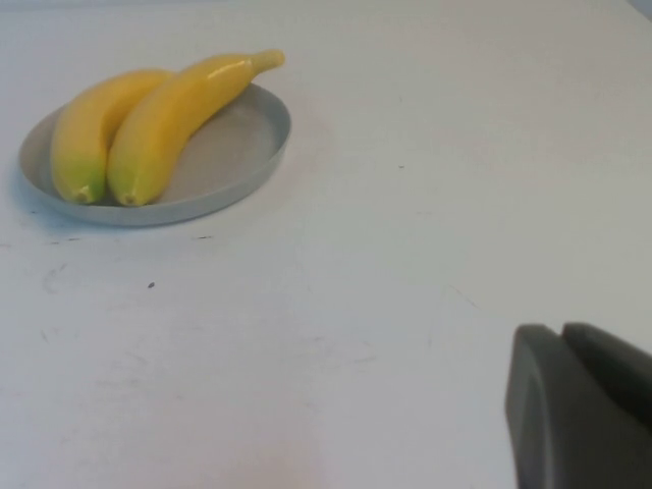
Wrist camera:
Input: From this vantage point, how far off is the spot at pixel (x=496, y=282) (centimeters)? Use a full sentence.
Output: The spot at pixel (x=496, y=282) lies at roughly 34 centimeters from the camera.
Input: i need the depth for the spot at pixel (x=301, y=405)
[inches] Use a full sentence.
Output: The camera is separated from the spot at pixel (x=301, y=405) by 11 inches.
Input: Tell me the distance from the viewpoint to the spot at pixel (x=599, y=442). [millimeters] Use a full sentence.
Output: From where the picture was taken, the spot at pixel (x=599, y=442) is about 78 millimeters away.
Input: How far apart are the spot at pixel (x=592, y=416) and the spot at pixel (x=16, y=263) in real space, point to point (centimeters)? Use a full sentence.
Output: Measured point to point, the spot at pixel (x=592, y=416) and the spot at pixel (x=16, y=263) are 36 centimeters apart.
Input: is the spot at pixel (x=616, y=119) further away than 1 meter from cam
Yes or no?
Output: No.
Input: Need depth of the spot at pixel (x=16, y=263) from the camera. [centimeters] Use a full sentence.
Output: The camera is separated from the spot at pixel (x=16, y=263) by 37 centimeters.
